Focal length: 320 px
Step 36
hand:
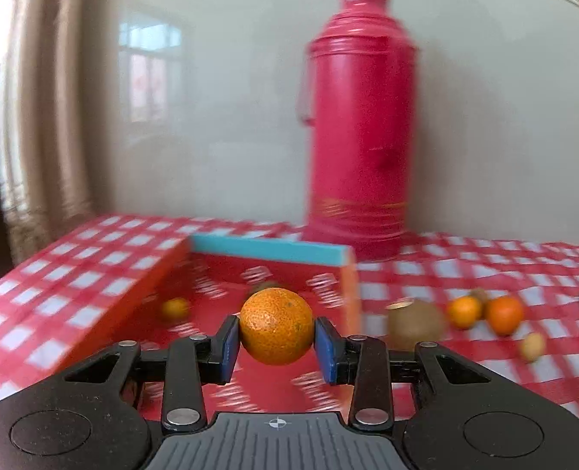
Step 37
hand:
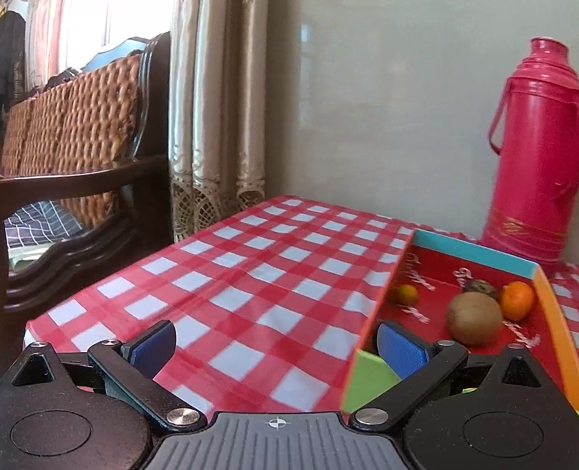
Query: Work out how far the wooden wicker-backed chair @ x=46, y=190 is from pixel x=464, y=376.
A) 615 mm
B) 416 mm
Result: A)
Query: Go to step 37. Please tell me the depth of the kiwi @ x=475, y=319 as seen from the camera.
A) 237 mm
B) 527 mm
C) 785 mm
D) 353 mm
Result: A)
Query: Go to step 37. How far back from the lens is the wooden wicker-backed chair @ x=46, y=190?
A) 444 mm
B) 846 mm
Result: A)
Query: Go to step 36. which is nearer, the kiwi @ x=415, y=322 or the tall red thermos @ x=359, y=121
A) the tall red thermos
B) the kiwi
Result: B)
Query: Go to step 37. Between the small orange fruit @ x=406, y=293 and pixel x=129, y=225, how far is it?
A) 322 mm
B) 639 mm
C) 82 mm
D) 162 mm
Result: B)
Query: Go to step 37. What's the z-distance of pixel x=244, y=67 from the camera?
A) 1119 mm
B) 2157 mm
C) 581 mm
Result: C)
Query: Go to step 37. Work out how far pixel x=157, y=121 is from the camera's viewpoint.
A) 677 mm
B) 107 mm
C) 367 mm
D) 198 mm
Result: A)
